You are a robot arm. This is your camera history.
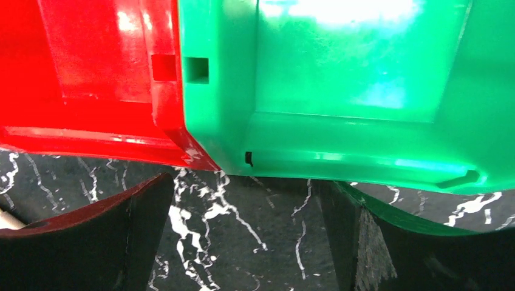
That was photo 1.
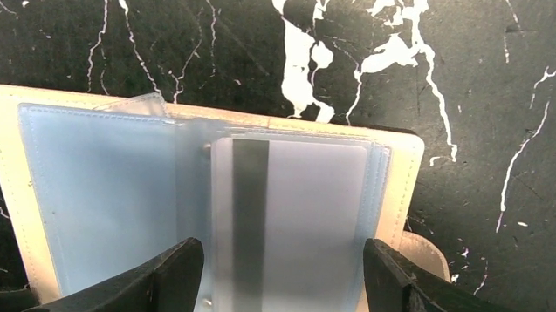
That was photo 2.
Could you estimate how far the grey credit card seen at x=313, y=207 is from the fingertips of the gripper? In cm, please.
around 2.0 cm

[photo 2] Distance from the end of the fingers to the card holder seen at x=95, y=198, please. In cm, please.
around 7.6 cm

